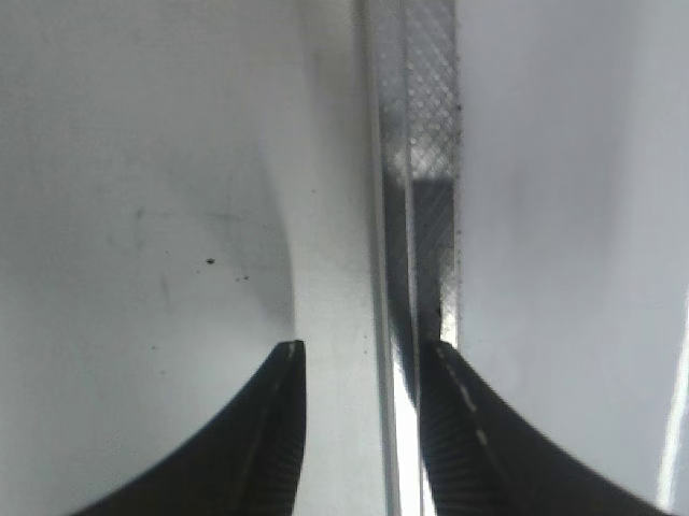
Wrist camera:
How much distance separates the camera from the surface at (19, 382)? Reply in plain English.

About 0.117 metres.

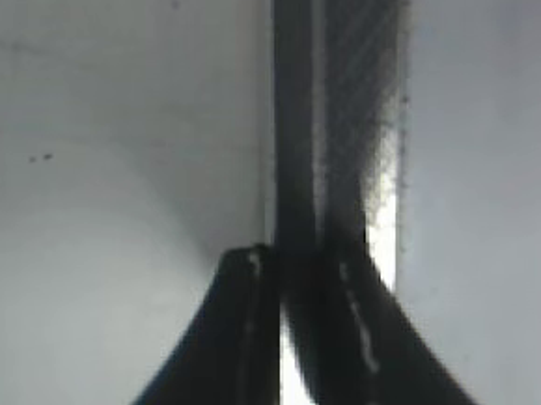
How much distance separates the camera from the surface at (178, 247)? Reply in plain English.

About 0.118 metres.

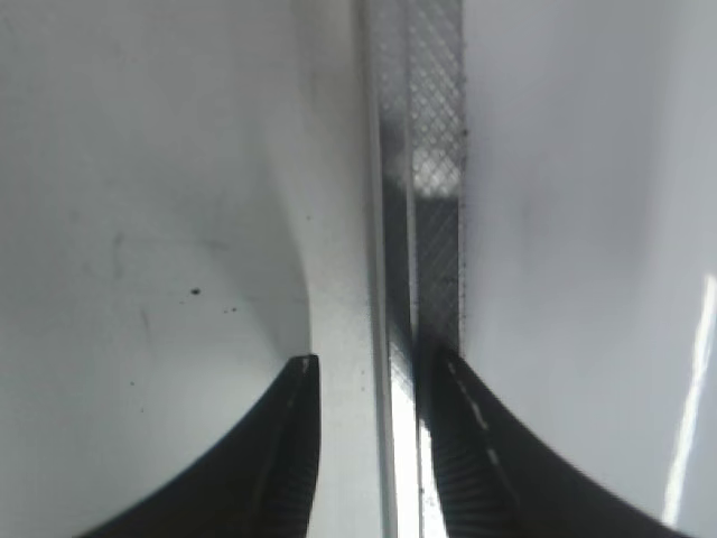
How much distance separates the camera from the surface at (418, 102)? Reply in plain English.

About 0.094 metres.

